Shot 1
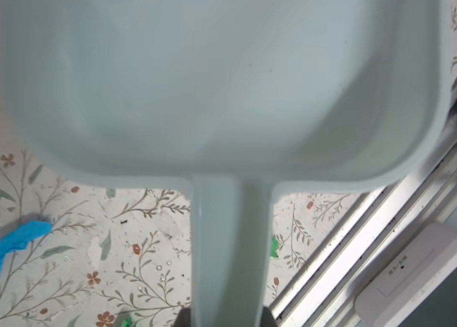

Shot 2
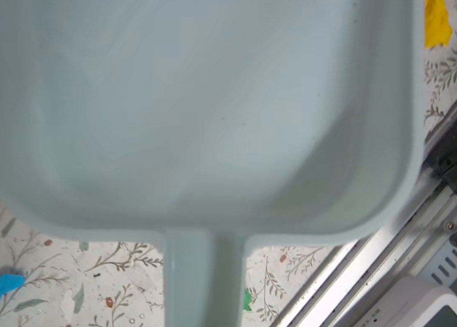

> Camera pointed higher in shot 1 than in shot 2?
No.
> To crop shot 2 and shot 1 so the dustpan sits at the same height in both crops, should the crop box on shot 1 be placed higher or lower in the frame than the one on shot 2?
Higher.
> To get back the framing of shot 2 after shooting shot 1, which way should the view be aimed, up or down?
Up.
